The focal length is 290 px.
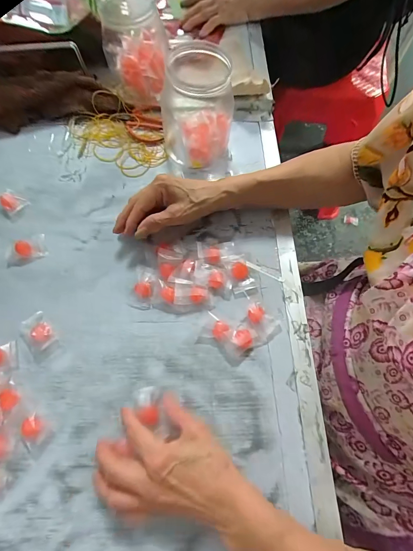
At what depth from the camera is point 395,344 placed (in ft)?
0.821

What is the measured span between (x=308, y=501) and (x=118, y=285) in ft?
1.082

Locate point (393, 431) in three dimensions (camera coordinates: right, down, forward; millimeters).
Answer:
(190, 158, 294)

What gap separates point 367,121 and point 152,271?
75.8 cm

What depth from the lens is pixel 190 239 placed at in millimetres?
411

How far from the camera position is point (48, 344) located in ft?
1.189

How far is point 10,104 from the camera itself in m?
0.465

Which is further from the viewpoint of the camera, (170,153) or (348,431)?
(170,153)

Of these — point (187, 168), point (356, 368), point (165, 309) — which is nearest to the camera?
point (356, 368)

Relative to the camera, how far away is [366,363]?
1.042 ft

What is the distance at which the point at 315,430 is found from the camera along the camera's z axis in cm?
32.4

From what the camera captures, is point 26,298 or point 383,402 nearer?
point 383,402

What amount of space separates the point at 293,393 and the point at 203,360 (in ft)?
0.369

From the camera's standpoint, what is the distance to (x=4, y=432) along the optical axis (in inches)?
12.75

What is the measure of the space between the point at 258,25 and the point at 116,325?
0.617 metres

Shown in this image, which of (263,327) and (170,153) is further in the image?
(170,153)

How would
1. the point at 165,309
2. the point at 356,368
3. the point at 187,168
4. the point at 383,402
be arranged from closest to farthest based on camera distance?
the point at 383,402 < the point at 356,368 < the point at 165,309 < the point at 187,168

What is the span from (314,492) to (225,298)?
0.230 m

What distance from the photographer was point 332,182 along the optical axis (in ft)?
1.232

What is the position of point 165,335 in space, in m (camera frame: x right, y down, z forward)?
(-0.053, 0.077, 0.370)

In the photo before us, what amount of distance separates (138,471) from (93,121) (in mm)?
510

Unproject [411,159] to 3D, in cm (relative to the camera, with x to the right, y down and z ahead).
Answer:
(17.3, -9.7, 24.8)

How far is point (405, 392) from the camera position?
280 millimetres
